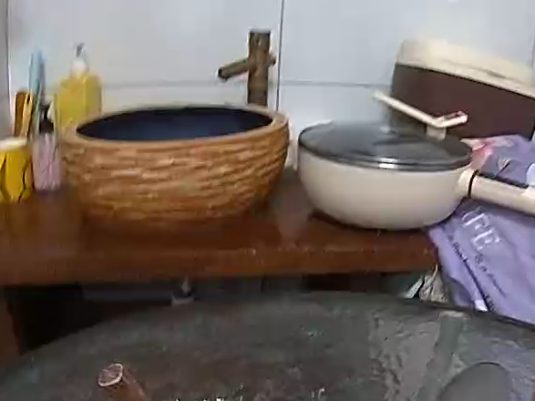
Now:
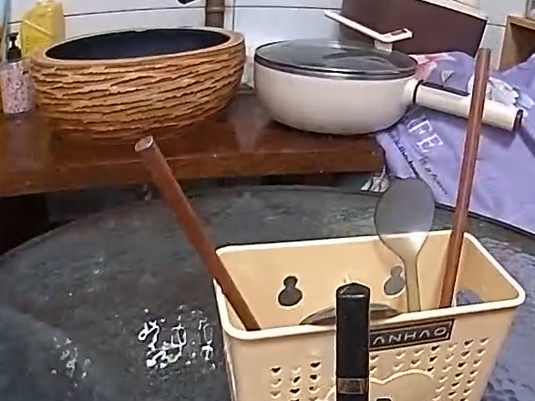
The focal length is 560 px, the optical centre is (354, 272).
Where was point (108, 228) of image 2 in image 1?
[133, 337]
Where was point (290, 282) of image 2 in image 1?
out of view
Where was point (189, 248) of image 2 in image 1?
[219, 367]
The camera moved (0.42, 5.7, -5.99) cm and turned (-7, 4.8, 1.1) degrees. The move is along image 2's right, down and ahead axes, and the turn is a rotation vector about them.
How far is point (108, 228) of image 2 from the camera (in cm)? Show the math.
Same point in image 1: (133, 337)
Lens distortion: too large to triangulate
Depth by eye ≈ 59.5 cm
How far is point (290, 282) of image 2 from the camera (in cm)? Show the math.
Same point in image 1: out of view, so can't triangulate
Depth by eye ≈ 29.4 cm
